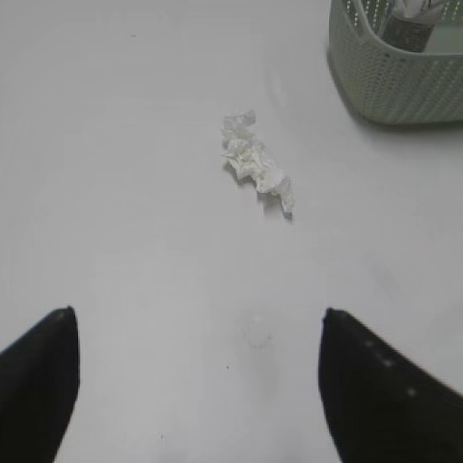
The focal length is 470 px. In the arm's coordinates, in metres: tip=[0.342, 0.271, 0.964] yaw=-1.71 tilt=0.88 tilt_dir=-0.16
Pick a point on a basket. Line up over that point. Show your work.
Basket: at (444, 84)
Where the gripper would land: (183, 433)
Offset right in the picture ≈ 0.195 m
Offset up in the picture ≈ 0.244 m
Picture right, in the arm's axes = (cos(yaw), sin(yaw)) = (cos(-1.71), sin(-1.71)) = (-0.139, -0.990)
Picture up, in the arm's axes = (-sin(yaw), cos(yaw)) = (0.990, -0.139)
Move = offset right × picture right + offset up × picture up = 0.195 × (-0.139, -0.990) + 0.244 × (0.990, -0.139) = (0.214, -0.227) m
New position = tip + move = (0.342, 0.271) + (0.214, -0.227) = (0.556, 0.044) m
Distance to move = √(0.214² + (-0.227)²) = 0.312 m
Lined up to begin with (within 0.02 m)? 0.312 ≥ 0.02, so no
